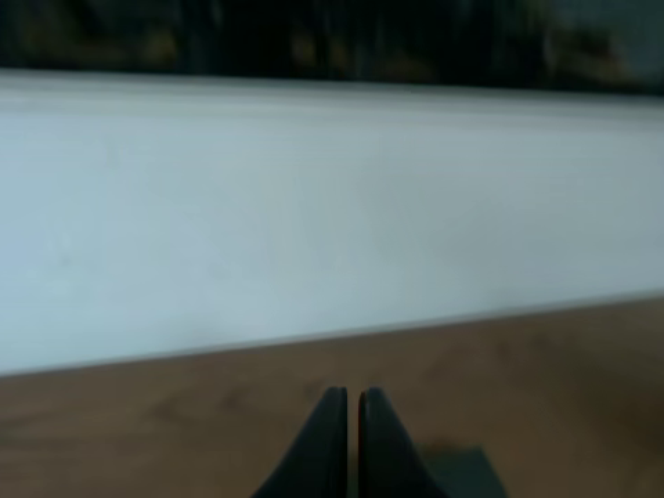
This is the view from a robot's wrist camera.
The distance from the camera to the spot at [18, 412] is 58.5 centimeters.
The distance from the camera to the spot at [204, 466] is 54.5 centimeters.
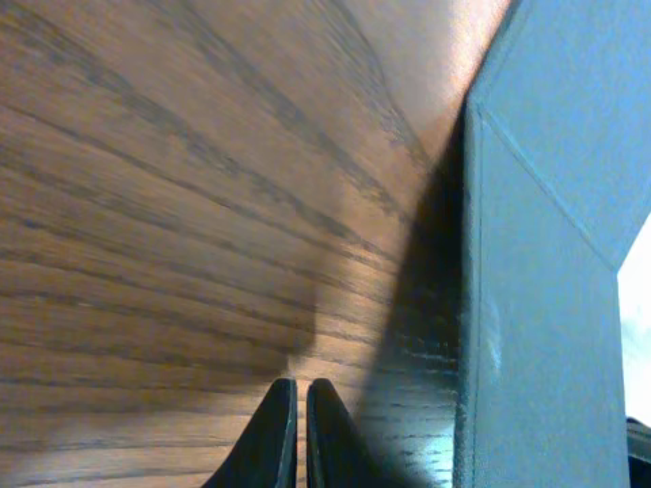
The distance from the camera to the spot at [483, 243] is 12.5 centimeters.
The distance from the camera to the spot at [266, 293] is 9.3 centimeters.
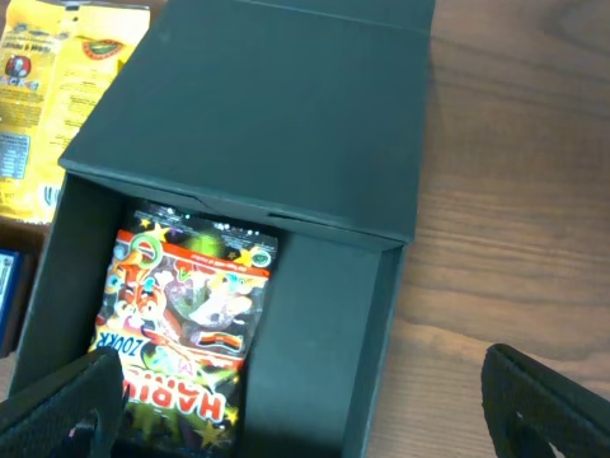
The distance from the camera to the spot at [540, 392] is 7.1 centimeters.
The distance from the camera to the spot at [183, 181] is 22.1 centimeters.
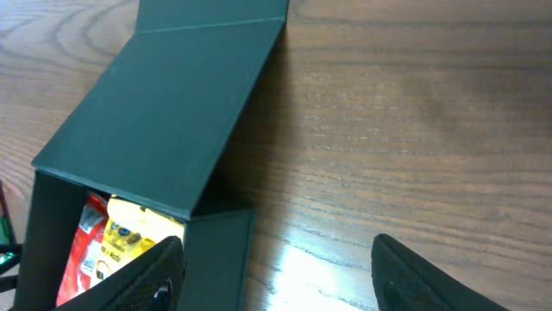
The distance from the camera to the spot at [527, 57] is 16.6 centimeters.
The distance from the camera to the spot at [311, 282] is 21.5 centimeters.
